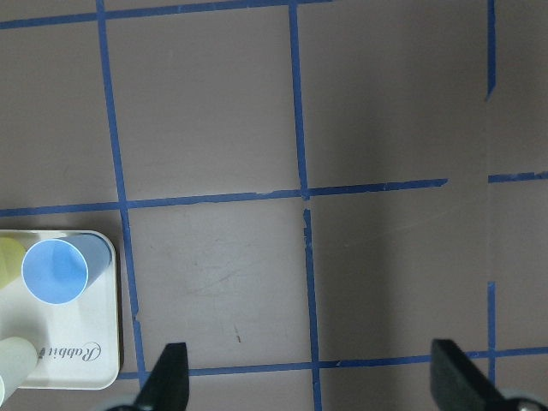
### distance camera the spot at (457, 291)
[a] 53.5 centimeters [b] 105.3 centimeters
[a] 53.5 centimeters

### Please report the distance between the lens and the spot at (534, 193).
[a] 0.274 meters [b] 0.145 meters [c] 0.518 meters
[c] 0.518 meters

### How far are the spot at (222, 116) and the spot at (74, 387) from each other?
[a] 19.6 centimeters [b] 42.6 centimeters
[b] 42.6 centimeters

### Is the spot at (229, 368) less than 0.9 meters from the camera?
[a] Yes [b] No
[a] Yes

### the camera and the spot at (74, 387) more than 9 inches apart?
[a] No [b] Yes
[b] Yes

